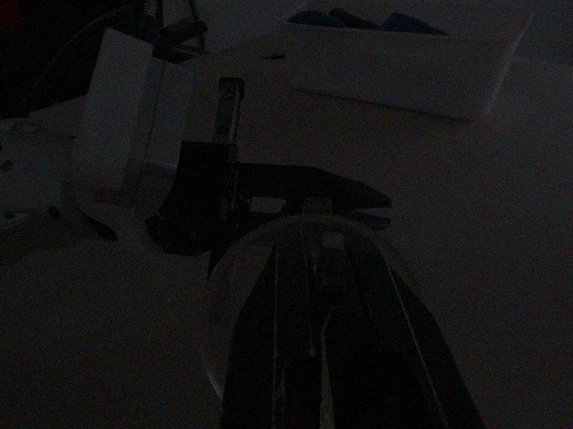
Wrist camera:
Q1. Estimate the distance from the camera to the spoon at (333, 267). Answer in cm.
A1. about 6.7 centimeters

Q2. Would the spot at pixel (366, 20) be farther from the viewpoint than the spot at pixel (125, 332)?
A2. yes

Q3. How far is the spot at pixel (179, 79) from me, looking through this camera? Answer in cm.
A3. about 11.6 centimeters

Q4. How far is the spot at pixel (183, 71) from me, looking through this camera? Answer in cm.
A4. about 11.8 centimeters

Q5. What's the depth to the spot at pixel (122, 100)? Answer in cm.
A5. about 10.4 centimeters

